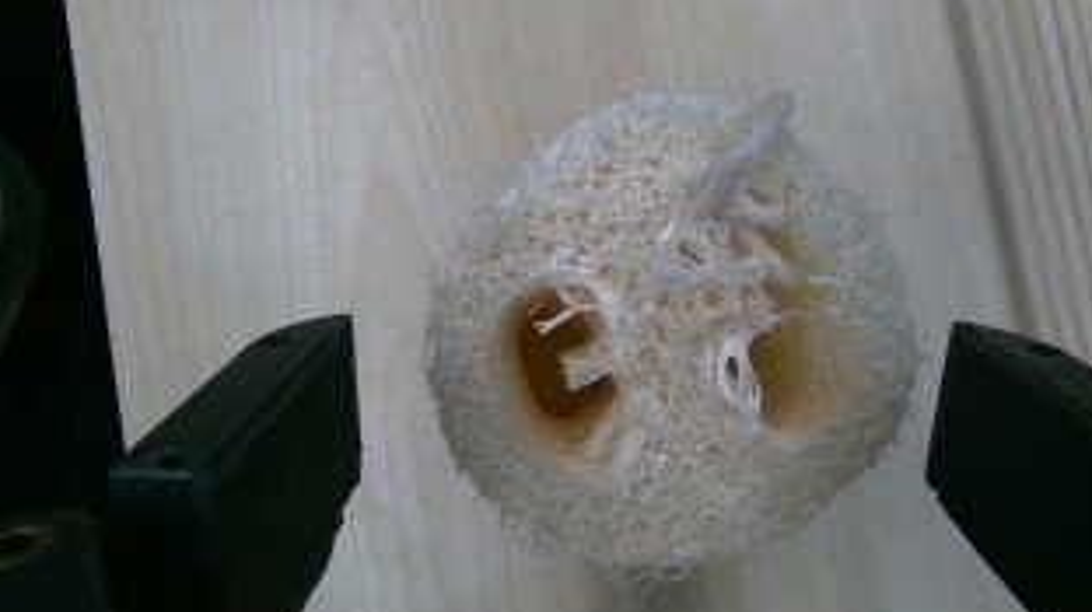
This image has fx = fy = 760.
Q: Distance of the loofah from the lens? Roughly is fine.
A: 9 centimetres
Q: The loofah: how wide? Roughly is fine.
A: 6 centimetres
